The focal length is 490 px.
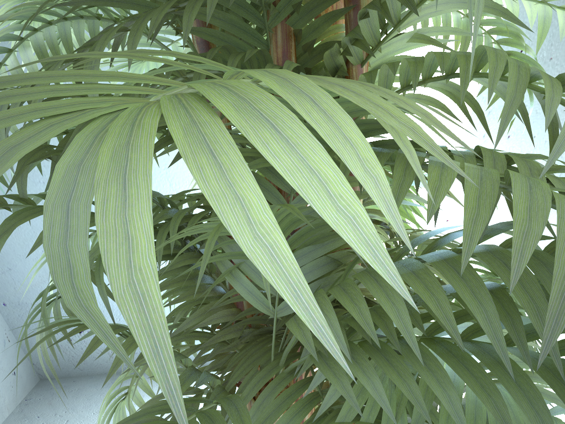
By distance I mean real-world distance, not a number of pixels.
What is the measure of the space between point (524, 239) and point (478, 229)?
2 cm

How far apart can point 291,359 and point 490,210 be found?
0.27 meters

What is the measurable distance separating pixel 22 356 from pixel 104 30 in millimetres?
2196

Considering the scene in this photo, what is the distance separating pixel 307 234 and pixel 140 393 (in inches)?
80.6

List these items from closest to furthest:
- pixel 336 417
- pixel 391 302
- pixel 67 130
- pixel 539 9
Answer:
pixel 391 302
pixel 336 417
pixel 67 130
pixel 539 9

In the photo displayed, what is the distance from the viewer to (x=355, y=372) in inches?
13.0

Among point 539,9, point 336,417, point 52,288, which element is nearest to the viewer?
point 336,417

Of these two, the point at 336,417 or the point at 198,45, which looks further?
the point at 198,45

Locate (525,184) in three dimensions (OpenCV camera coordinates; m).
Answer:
(0.12, -0.01, 0.24)

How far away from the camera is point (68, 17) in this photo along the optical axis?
56 cm

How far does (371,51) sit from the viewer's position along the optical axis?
0.42 metres

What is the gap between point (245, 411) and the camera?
0.35m

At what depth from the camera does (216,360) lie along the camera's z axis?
58 centimetres

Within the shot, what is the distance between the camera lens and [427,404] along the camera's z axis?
372 mm

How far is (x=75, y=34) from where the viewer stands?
625 millimetres

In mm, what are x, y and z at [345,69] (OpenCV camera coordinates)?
(63, -141, 487)

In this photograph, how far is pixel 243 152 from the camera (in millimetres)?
434

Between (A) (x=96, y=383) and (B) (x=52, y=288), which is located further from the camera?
(A) (x=96, y=383)

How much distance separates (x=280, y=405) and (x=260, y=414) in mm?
18

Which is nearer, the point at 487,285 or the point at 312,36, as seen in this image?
the point at 487,285

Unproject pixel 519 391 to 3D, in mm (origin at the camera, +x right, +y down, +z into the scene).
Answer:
(132, 100, 273)

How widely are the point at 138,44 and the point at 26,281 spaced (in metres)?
1.49

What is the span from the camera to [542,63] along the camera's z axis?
1526 millimetres
